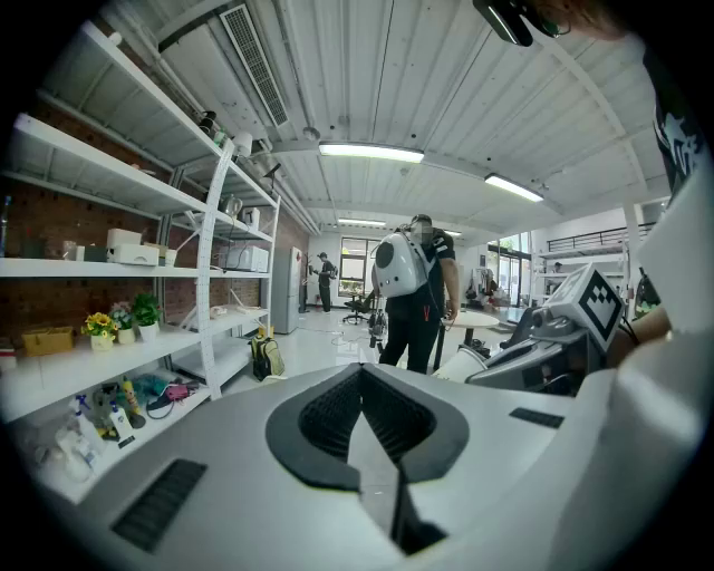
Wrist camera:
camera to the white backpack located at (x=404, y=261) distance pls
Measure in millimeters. From the viewpoint of this photo, the white backpack located at (x=404, y=261) is 961mm away.
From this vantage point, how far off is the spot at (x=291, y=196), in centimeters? The distance between the lens and the spot at (x=291, y=196) is 271.4cm.
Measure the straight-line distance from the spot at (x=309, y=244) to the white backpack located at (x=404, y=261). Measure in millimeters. Measured point to point, the spot at (x=309, y=244) and the white backpack located at (x=404, y=261) are 4373mm apart.
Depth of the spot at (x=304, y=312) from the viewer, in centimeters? Looking through the camera, the spot at (x=304, y=312) is about 434.8cm away.
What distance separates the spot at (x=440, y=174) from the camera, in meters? The spot at (x=440, y=174) has a depth from the camera of 2.319m.
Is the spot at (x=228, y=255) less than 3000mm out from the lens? yes
